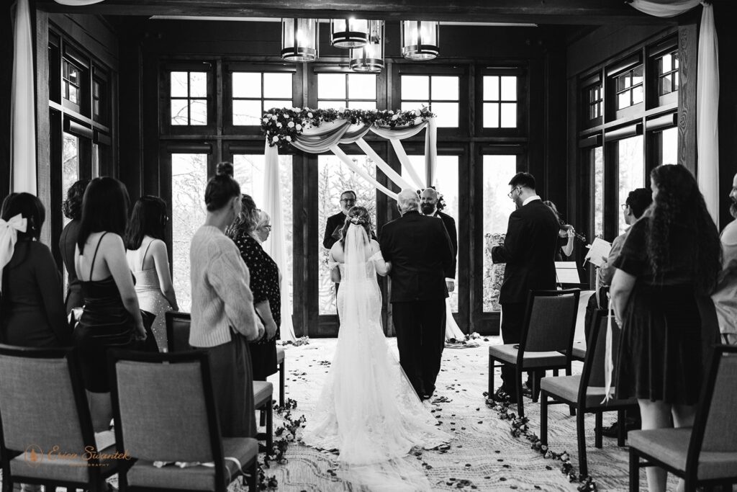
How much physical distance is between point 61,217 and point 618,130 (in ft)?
20.1

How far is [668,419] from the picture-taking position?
328 cm

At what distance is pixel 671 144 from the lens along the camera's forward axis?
23.2 ft

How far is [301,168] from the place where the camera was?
9328 mm

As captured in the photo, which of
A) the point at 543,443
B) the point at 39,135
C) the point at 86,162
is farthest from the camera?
the point at 86,162

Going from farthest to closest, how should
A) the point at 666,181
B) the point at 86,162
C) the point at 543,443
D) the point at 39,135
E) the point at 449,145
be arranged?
the point at 449,145 > the point at 86,162 > the point at 39,135 > the point at 543,443 > the point at 666,181

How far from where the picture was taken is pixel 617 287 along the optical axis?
3211mm

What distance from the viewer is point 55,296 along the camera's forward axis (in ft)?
11.3

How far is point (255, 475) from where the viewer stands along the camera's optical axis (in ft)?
10.0

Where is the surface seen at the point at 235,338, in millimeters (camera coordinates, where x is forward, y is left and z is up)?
(3148, 598, -415)

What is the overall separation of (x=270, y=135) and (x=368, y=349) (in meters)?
4.78

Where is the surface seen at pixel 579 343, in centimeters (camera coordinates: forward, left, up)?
(732, -221, -103)

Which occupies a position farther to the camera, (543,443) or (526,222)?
(526,222)

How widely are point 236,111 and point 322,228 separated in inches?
75.8

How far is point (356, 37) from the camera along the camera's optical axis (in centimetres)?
584

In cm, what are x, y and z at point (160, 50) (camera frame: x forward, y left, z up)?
(904, 269, 253)

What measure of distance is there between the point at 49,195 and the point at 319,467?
128 inches

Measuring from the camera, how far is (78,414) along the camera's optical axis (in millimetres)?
2729

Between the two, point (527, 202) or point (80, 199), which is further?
point (527, 202)

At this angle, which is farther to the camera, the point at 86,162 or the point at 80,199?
the point at 86,162

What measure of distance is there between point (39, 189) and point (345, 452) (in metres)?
3.21

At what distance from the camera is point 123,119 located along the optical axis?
8.90 m

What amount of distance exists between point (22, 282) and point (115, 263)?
0.50 meters
